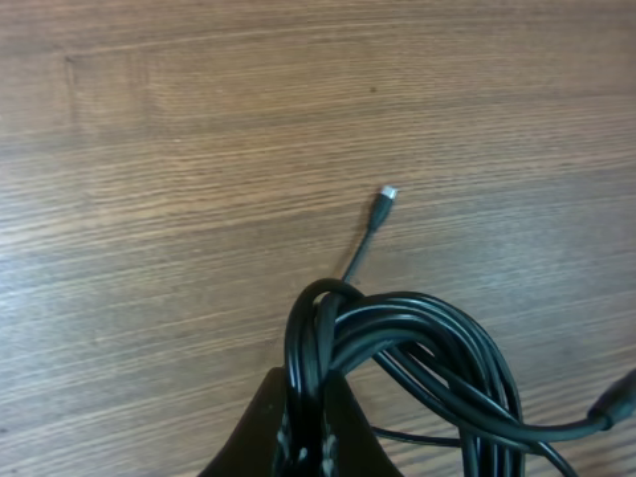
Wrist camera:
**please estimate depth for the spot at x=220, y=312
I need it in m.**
Its depth is about 0.225 metres.

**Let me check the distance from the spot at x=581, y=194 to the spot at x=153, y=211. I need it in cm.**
It's about 26.9 centimetres.

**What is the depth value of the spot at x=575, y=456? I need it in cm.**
Approximately 26.4 centimetres.

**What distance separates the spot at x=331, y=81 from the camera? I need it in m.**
0.255 metres or so.

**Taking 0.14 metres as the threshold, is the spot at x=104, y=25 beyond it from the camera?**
yes

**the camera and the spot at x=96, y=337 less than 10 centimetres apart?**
no

